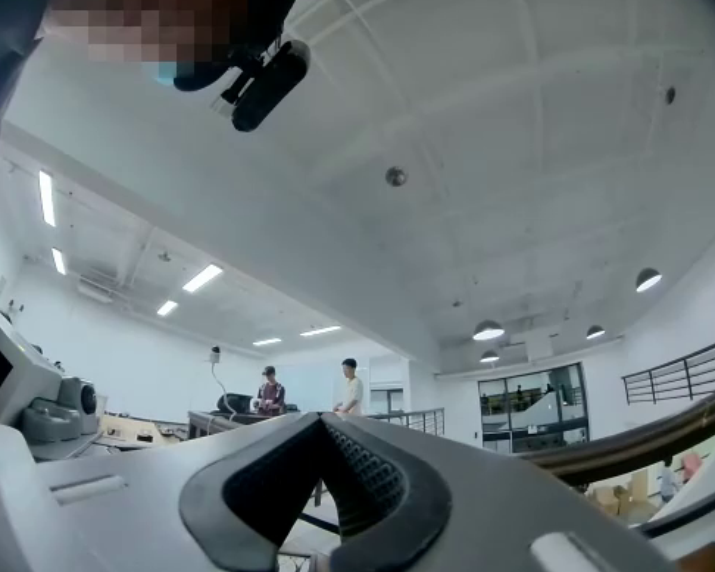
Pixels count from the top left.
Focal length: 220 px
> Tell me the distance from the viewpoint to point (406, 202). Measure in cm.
279.4 cm.
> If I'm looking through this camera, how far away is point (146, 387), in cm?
364.1 cm.
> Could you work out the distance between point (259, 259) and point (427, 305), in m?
3.991 m.
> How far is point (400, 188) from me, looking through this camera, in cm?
261.5 cm.
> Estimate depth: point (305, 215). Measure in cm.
227.2 cm.
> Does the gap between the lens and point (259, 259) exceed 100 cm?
Yes.
